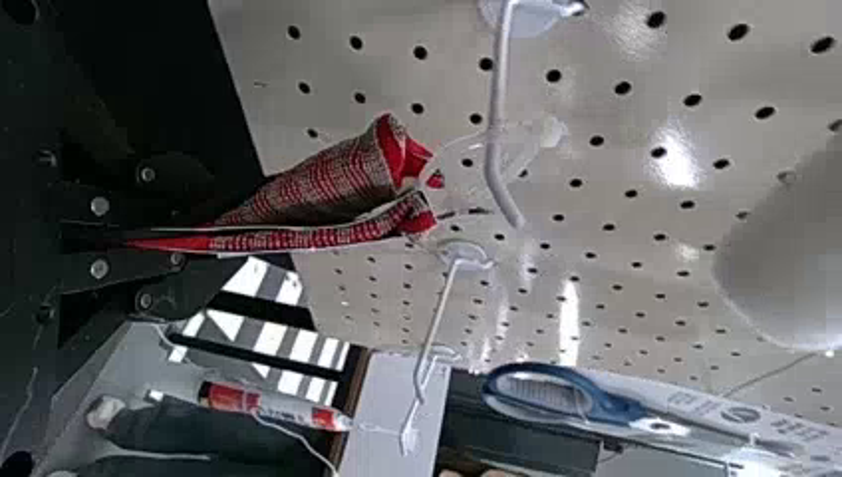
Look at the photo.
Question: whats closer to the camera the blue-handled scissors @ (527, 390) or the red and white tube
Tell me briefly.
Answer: Looks like the blue-handled scissors.

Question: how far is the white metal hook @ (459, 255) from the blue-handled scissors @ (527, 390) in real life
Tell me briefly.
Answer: The distance is about 9.7 cm.

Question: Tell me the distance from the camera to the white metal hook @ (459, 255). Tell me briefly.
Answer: Roughly 29.5 cm.

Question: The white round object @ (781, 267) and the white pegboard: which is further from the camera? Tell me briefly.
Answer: The white pegboard is further.

